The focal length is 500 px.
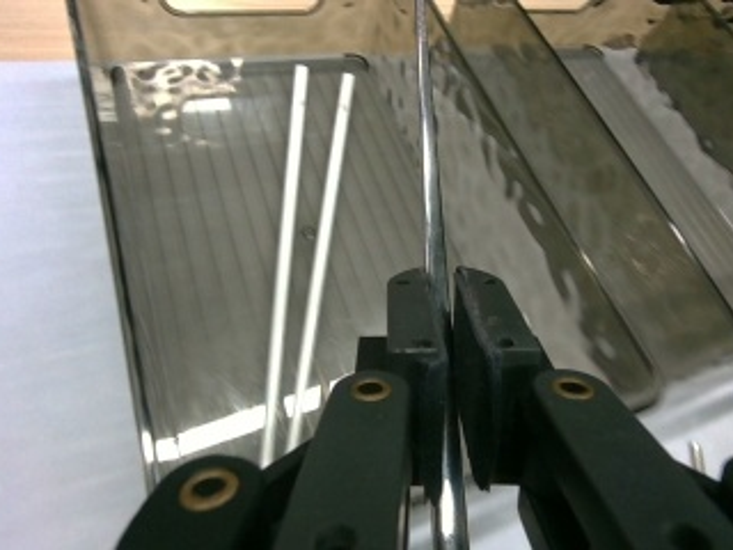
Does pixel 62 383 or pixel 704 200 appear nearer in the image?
pixel 62 383

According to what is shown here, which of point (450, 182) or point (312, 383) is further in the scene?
point (450, 182)

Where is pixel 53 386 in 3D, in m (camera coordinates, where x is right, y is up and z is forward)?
(-0.118, -0.042, 0.196)

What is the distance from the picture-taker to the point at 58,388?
19.6cm

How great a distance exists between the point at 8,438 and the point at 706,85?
16.59 inches

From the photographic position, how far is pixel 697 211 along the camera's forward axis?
0.316 metres

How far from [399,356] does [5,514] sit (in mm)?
171

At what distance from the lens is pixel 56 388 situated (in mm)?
196

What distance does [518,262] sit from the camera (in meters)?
0.215

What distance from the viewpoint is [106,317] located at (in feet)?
0.698

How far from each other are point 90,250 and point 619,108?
0.353 meters

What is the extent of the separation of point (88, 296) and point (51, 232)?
0.121 ft

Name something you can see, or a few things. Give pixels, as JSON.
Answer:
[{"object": "thin metal rod", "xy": [429, 173]}]

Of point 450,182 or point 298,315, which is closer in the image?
point 298,315

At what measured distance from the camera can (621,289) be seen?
226 millimetres

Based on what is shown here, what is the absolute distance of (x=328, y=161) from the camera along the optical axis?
0.896 feet

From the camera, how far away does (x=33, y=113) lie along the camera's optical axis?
10.10 inches

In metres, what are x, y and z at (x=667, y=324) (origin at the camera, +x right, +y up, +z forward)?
(0.131, -0.021, 0.206)
